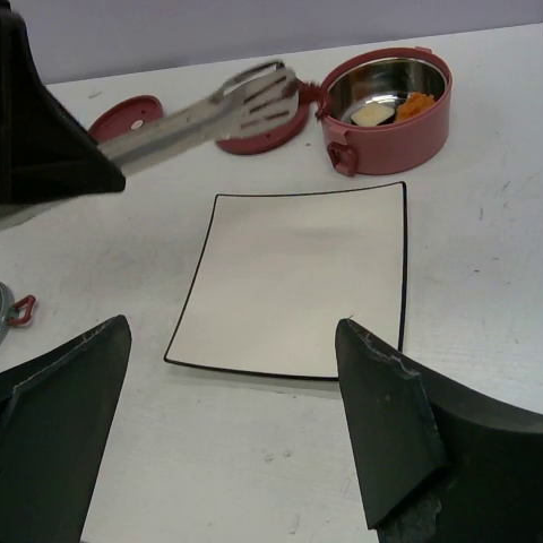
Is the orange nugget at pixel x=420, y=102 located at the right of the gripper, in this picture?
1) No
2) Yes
2
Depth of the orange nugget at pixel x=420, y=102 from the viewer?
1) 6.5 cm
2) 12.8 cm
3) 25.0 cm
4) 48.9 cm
4
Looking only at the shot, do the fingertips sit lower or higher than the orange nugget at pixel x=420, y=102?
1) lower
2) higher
1
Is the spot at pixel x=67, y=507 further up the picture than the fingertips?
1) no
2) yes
1
